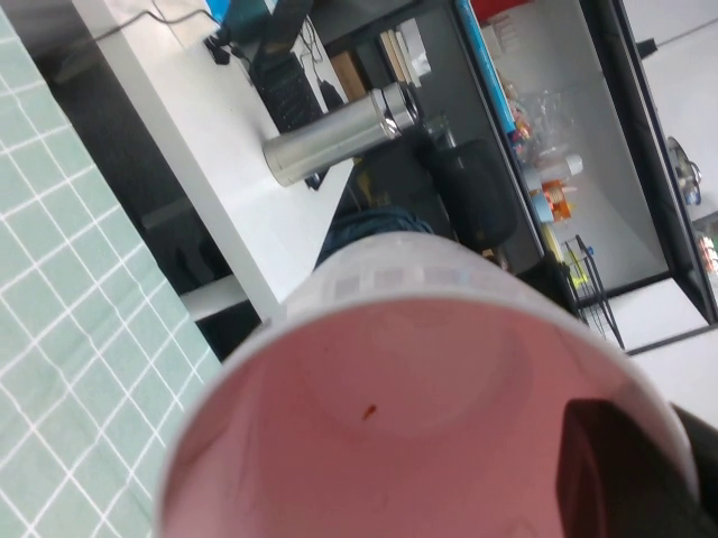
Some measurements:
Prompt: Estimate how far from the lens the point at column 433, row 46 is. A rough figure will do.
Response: 84in

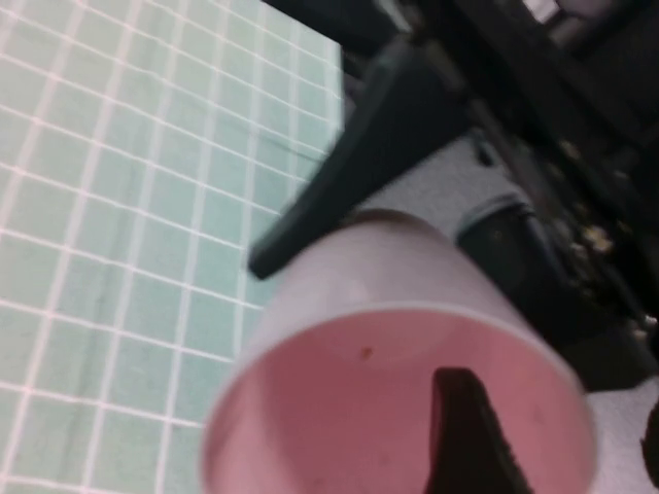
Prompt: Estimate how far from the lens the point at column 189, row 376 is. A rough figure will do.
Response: 13in

